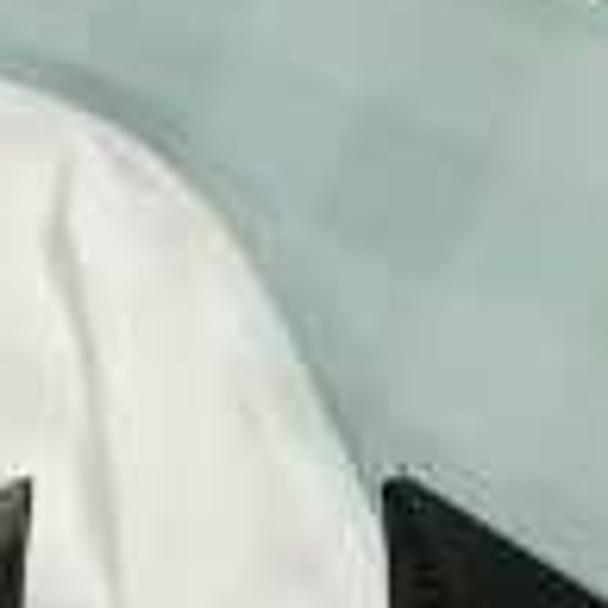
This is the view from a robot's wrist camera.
is the spot at pixel (15,567) more distant from the lens than the spot at pixel (28,448)
Answer yes or no. Answer: No
The spot at pixel (15,567) is how far from the spot at pixel (134,366)? Answer: 0.191 m
distance from the spot at pixel (191,209) to the spot at pixel (28,448)? Answer: 0.075 m
the depth at the spot at pixel (529,310)? Answer: 0.364 m
